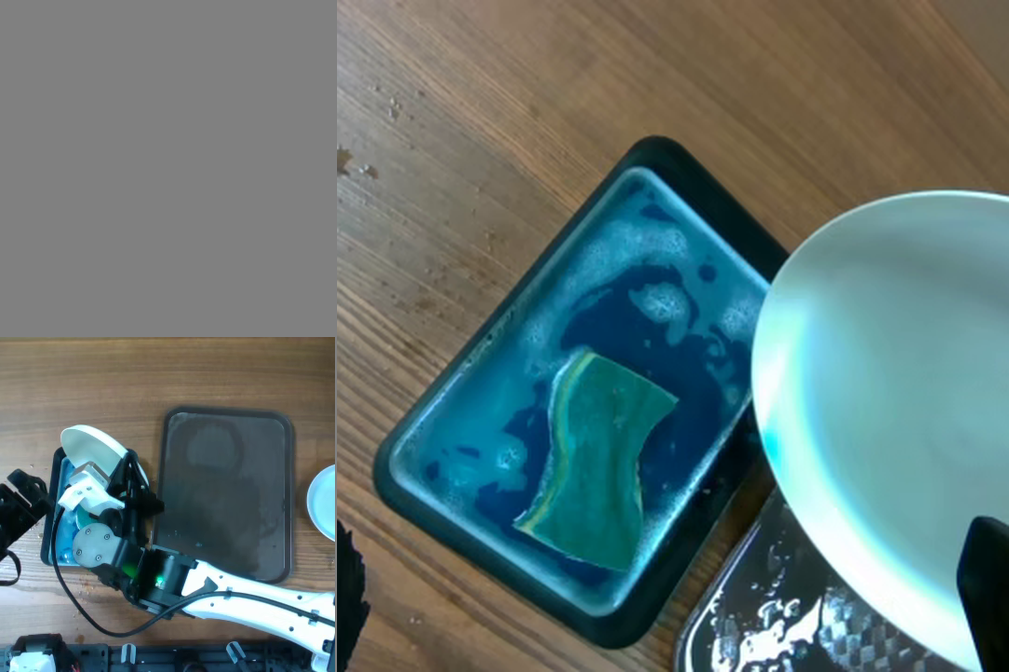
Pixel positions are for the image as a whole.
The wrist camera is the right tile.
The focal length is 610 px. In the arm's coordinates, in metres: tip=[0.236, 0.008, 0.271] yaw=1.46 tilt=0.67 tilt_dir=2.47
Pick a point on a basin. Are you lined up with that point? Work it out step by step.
Basin: at (463, 421)
Going straight down, the gripper lands at: (468, 436)
Error right in the image: about -0.003 m
Error up in the image: about 0.010 m
Image right, in the arm's axes = (cos(yaw), sin(yaw)) = (cos(1.46), sin(1.46)) = (0.111, 0.994)
Image up, in the arm's axes = (-sin(yaw), cos(yaw)) = (-0.994, 0.111)
Move = error right * image right + error up * image up = -0.003 * (0.111, 0.994) + 0.010 * (-0.994, 0.111) = (-0.010, -0.002) m
New position = tip + move = (0.236, 0.008) + (-0.010, -0.002) = (0.226, 0.006) m
Distance to move = sqrt((-0.010)^2 + (-0.002)^2) = 0.010 m
Lined up (within 0.02 m)? 0.010 < 0.02, so yes
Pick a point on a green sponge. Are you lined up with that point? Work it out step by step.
Green sponge: at (599, 464)
Going straight down, the gripper lands at: (468, 436)
Error right in the image: about 0.078 m
Error up in the image: about -0.017 m
Image right, in the arm's axes = (cos(yaw), sin(yaw)) = (cos(1.46), sin(1.46)) = (0.111, 0.994)
Image up, in the arm's axes = (-sin(yaw), cos(yaw)) = (-0.994, 0.111)
Move = error right * image right + error up * image up = 0.078 * (0.111, 0.994) + (-0.017) * (-0.994, 0.111) = (0.026, 0.076) m
New position = tip + move = (0.236, 0.008) + (0.026, 0.076) = (0.262, 0.084) m
Distance to move = sqrt(0.026^2 + 0.076^2) = 0.080 m
Lined up (within 0.02 m)? 0.080 >= 0.02, so no
